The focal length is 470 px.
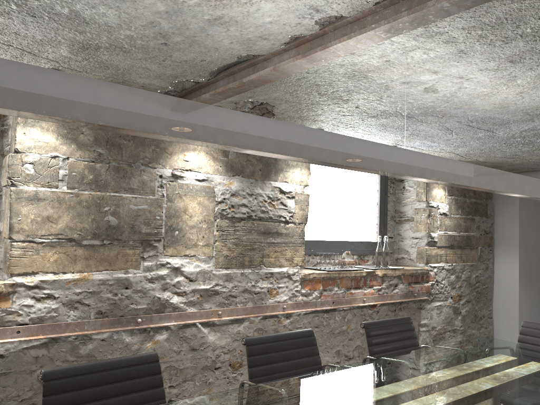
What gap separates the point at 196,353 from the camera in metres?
3.04

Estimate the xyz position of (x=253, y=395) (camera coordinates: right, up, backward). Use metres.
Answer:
(-0.07, -0.78, -1.90)

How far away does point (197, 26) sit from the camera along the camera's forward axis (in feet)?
5.89

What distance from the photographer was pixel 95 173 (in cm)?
267

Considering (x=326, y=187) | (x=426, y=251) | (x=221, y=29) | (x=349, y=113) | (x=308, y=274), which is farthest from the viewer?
(x=426, y=251)

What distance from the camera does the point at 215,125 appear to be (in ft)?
4.52

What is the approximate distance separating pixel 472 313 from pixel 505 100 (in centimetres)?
321

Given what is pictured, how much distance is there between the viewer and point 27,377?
241cm

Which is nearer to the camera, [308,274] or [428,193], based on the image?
[308,274]

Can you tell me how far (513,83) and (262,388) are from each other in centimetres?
188

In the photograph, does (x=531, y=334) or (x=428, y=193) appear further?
(x=428, y=193)

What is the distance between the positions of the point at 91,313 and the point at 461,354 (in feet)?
6.94

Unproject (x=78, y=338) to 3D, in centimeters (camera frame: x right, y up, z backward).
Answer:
(-105, -75, -258)

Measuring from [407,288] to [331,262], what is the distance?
95cm

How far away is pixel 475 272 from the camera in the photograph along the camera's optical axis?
521cm

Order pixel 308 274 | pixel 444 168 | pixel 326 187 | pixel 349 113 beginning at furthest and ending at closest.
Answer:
1. pixel 326 187
2. pixel 308 274
3. pixel 349 113
4. pixel 444 168

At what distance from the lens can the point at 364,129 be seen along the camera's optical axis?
3.44 m

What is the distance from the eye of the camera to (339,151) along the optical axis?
5.58ft

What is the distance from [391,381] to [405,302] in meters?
2.36

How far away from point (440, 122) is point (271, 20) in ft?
6.04

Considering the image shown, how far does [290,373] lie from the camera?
2435 mm

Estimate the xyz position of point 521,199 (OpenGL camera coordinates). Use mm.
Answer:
(2864, 39, -5330)

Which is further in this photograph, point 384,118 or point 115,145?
point 384,118
